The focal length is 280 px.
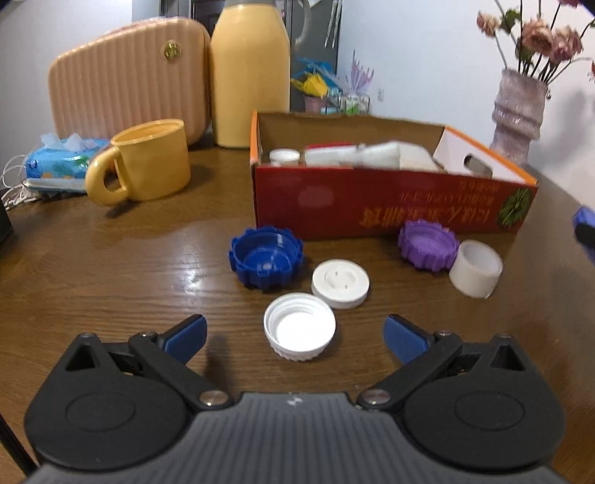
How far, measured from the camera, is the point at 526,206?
0.249 meters

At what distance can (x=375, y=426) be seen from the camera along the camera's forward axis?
4.8cm

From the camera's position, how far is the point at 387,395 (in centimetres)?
6.1

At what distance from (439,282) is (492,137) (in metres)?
0.942

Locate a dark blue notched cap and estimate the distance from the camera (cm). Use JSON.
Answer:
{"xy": [266, 257], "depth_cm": 21.1}

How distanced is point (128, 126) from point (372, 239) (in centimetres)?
42.5

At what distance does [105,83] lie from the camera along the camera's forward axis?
1.036ft

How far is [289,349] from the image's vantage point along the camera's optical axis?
14.1 cm

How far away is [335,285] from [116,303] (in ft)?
0.537

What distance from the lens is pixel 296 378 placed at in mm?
144

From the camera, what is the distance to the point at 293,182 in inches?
7.99

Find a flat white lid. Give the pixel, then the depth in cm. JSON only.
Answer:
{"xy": [340, 283], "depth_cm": 19.1}

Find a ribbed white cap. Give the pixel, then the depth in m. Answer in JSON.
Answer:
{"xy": [299, 327], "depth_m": 0.159}

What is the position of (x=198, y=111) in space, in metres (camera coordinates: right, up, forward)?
(-0.160, 0.224, 0.395)

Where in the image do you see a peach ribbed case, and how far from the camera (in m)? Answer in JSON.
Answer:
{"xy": [126, 78], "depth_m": 0.323}

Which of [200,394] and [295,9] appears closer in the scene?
[200,394]

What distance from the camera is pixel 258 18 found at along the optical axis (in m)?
0.322

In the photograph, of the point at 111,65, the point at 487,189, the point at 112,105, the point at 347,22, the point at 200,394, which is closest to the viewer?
the point at 200,394

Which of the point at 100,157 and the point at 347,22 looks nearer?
the point at 100,157

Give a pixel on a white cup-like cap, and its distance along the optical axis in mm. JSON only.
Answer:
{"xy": [476, 274], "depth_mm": 182}

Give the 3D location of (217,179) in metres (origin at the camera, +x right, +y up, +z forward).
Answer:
(-0.102, 0.090, 0.343)

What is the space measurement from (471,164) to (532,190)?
137mm

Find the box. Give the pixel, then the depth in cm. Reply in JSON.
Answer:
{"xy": [372, 201], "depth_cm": 22.1}
